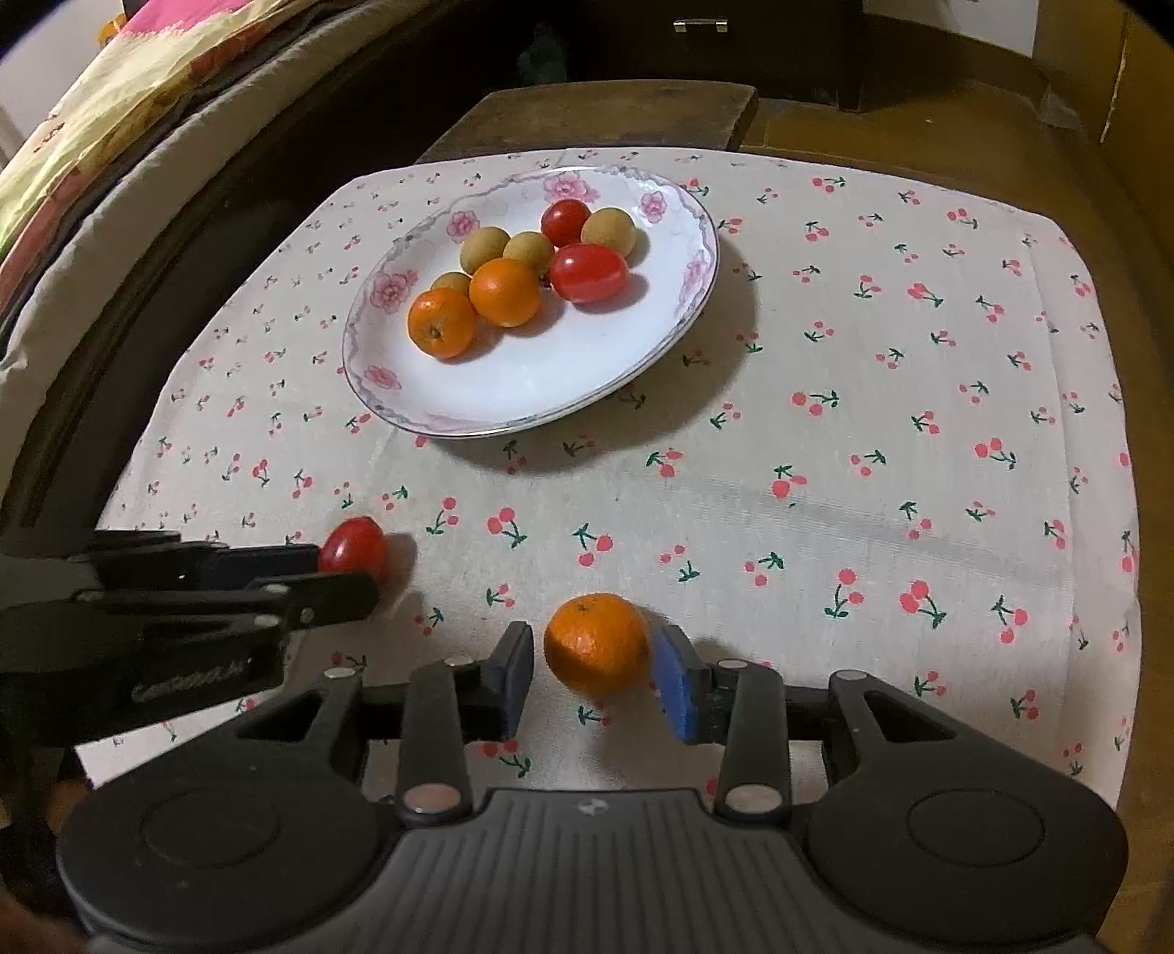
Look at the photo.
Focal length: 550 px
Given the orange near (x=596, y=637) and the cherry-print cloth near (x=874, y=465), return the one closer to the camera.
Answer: The orange
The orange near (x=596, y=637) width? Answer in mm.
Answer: About 28 mm
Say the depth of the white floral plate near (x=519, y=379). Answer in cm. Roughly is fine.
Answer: About 24 cm
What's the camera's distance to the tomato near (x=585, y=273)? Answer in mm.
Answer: About 230 mm
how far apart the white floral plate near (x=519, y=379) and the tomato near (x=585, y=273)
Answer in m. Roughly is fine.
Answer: About 0.06 m
